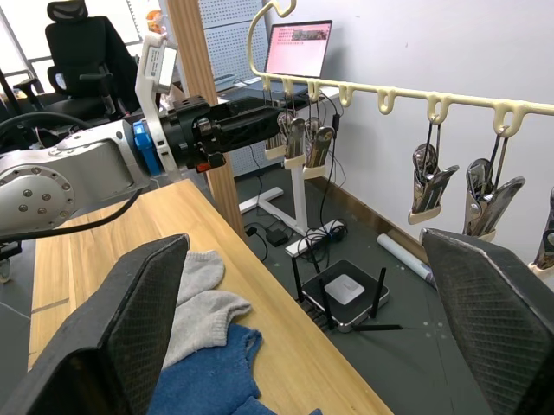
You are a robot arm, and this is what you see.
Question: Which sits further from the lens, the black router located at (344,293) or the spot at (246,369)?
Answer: black router located at (344,293)

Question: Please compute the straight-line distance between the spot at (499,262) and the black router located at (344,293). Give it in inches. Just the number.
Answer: 44.9

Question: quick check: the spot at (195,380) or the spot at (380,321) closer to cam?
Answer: spot at (195,380)

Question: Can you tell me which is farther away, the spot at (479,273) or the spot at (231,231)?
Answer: spot at (231,231)

